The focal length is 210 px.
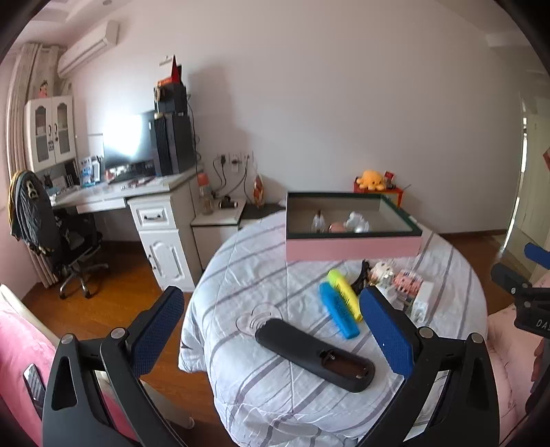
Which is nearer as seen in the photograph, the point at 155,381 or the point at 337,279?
the point at 337,279

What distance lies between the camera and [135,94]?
1182 mm

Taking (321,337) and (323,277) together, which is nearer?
(321,337)

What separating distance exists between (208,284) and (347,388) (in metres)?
0.26

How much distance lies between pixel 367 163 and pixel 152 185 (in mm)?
1417

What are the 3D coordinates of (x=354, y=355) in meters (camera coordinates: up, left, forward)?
(-0.144, -0.095, 0.191)

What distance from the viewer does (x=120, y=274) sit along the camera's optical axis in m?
1.42

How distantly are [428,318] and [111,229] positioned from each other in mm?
2407

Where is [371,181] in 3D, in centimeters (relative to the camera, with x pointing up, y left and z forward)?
(29.8, -66.2, 125.1)

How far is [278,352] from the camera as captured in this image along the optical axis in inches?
8.29

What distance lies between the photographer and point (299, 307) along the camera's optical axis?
279 mm

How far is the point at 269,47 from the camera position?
106.1cm

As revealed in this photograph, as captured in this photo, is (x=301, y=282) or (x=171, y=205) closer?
(x=301, y=282)

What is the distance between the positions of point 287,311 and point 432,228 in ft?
6.63

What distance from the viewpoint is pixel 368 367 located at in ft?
0.56

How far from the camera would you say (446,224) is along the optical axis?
156.2 cm

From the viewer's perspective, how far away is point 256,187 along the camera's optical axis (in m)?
1.39

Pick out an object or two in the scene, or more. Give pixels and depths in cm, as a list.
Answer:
- striped bench cover [248,261]: 38.5 cm
- pink box [354,248]: 36.3 cm
- black remote [315,354]: 19.7 cm
- yellow highlighter [343,292]: 27.7 cm
